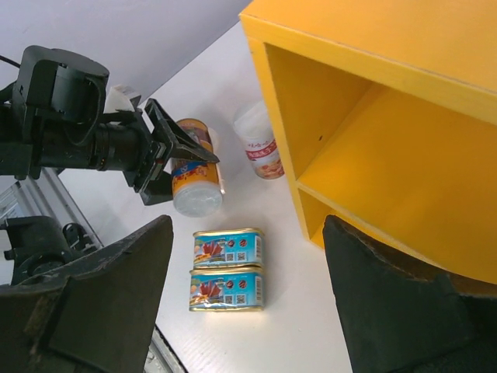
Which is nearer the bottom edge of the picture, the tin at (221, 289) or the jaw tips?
the tin at (221, 289)
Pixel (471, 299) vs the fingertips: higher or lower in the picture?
lower
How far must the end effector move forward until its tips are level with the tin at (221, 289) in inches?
about 2.3 in
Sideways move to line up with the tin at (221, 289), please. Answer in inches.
left 1.4 in
